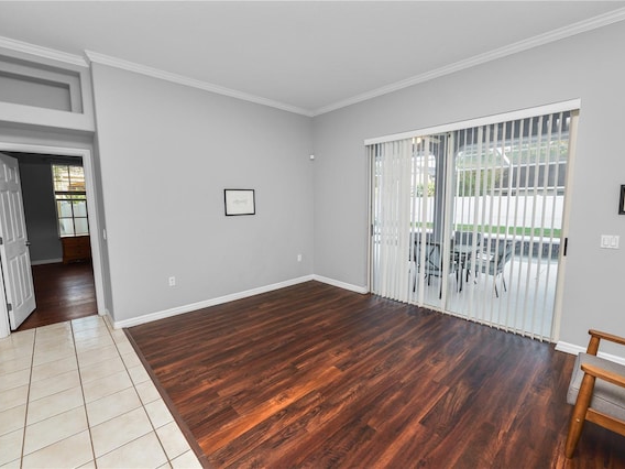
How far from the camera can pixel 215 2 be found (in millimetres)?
2397

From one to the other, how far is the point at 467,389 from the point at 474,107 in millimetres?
2933

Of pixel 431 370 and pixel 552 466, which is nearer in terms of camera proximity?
pixel 552 466

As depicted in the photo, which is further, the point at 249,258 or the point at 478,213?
the point at 249,258

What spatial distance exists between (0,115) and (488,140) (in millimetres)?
5059

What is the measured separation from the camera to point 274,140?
15.9 feet

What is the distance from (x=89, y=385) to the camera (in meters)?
2.55

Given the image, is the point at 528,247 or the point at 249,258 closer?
the point at 528,247

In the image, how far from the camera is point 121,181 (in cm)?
351

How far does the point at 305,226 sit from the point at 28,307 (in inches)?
161

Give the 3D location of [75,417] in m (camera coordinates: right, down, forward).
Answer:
(-1.70, 1.32, 2.17)

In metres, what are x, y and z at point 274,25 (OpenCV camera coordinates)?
(-0.34, -1.91, 2.70)

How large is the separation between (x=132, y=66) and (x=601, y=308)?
553 centimetres

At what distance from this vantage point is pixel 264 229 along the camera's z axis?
4875 millimetres

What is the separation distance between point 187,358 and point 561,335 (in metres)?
3.77

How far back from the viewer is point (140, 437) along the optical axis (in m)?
1.96

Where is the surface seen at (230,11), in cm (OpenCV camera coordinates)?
(-69, -189, 250)

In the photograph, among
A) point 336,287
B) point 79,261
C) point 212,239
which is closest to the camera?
point 212,239

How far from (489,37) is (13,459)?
4.92m

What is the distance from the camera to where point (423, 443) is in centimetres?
184

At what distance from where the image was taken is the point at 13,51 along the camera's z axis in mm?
3059

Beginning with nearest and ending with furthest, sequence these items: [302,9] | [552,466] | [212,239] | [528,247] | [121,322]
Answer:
[552,466], [302,9], [528,247], [121,322], [212,239]

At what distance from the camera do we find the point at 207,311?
4161 millimetres
